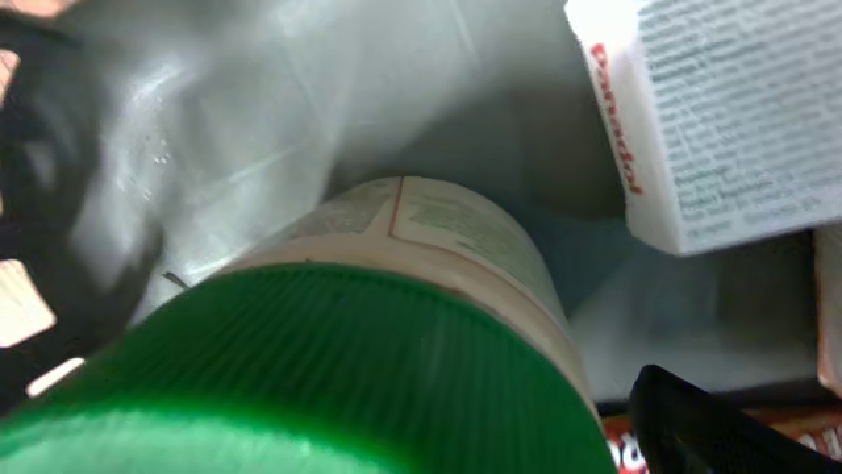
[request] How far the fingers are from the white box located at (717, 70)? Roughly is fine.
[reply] 8 cm.
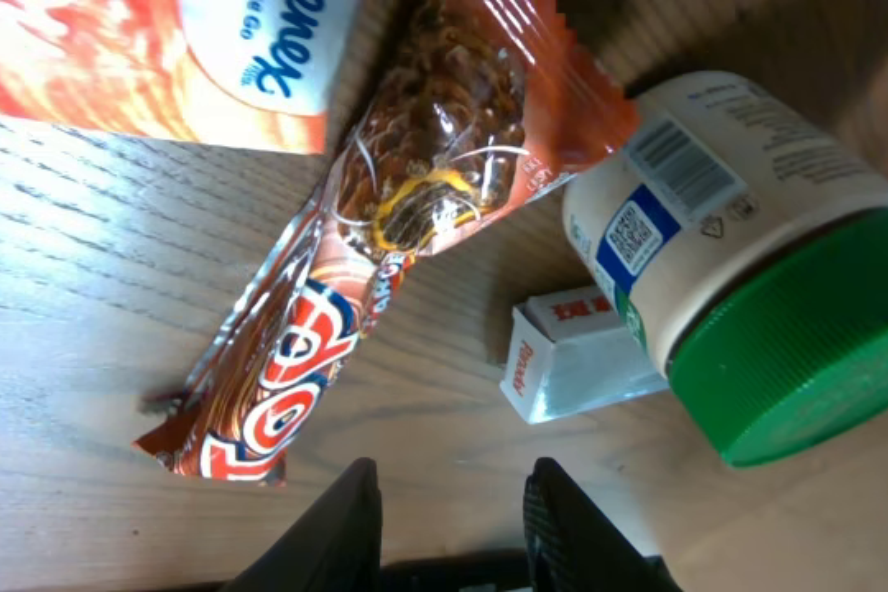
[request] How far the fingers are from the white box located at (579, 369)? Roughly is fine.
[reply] 11 cm.
